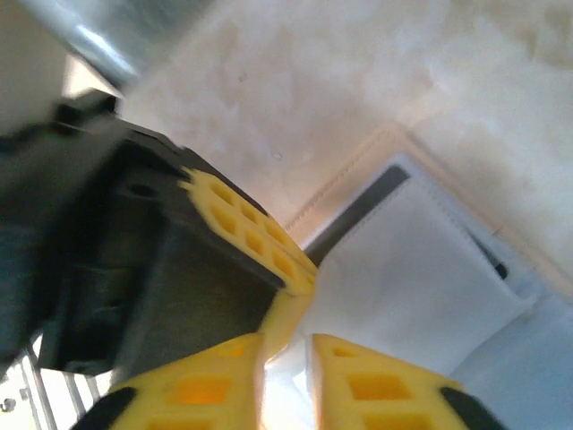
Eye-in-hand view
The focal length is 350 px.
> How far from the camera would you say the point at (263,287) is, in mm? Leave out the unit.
90
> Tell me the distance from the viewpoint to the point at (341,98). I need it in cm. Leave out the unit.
16.4
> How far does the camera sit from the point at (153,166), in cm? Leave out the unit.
9.7
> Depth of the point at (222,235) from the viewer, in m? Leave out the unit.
0.088
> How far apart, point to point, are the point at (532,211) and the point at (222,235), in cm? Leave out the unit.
10.3
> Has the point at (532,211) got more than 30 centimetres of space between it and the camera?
Nope
